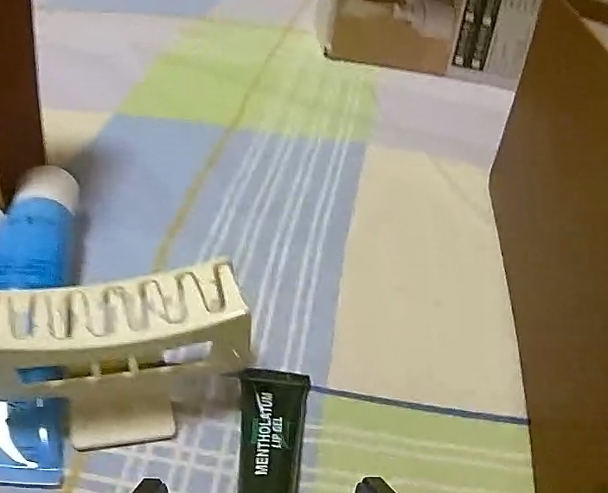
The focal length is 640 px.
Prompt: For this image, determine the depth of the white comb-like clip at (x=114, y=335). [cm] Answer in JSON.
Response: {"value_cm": 18.4}

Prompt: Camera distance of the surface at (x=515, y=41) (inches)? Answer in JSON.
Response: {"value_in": 17.3}

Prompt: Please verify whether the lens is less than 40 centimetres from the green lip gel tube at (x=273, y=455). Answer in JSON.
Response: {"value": true}

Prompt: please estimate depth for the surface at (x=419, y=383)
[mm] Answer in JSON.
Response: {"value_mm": 237}

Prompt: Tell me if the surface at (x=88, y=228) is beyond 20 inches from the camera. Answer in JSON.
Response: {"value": false}

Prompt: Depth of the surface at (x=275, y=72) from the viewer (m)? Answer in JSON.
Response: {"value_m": 0.430}

